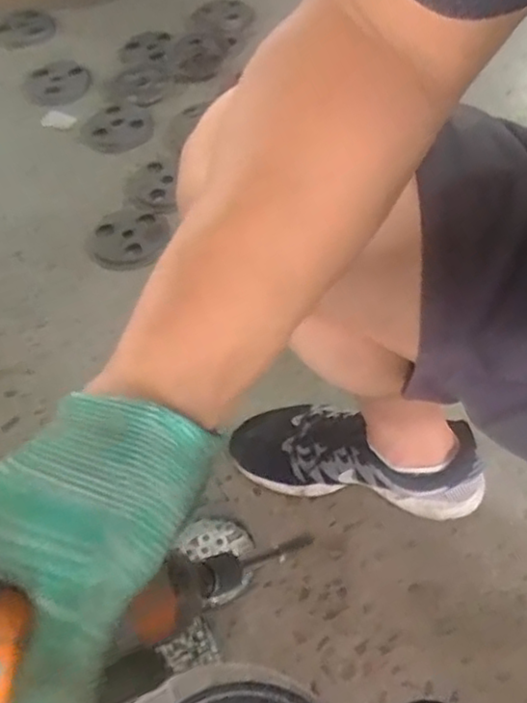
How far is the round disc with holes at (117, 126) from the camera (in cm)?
118.2
